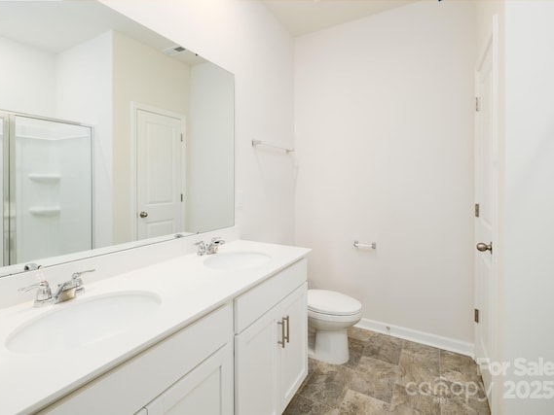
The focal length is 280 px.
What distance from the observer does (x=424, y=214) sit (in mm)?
2231

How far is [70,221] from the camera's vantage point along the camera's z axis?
3.49 feet

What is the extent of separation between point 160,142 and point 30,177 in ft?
1.97

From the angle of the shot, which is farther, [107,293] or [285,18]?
[285,18]

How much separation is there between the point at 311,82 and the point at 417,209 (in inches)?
58.2

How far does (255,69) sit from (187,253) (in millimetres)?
1472

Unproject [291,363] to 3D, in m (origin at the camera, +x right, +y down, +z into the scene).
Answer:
(0.08, 0.85, 1.53)

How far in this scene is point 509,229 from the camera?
4.08 ft

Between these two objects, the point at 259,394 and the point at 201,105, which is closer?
the point at 259,394

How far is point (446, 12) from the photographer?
6.87 feet

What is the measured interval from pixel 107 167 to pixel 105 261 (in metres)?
0.40

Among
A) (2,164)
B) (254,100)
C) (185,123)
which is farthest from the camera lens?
(254,100)

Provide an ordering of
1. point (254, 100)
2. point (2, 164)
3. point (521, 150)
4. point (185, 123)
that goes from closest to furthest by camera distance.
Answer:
point (2, 164), point (521, 150), point (185, 123), point (254, 100)

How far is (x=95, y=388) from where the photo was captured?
0.61m

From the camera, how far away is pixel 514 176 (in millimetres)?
1228

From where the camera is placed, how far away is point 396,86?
228cm

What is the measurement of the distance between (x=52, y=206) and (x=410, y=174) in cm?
228

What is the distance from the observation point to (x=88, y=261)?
3.56 ft

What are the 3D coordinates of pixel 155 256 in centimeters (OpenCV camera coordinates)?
(-60, 24, 136)

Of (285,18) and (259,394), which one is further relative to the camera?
(285,18)

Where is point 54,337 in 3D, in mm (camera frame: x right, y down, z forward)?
(-708, 414, 862)

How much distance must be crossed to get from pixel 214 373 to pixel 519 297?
1288 millimetres

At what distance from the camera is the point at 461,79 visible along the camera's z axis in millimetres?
2067
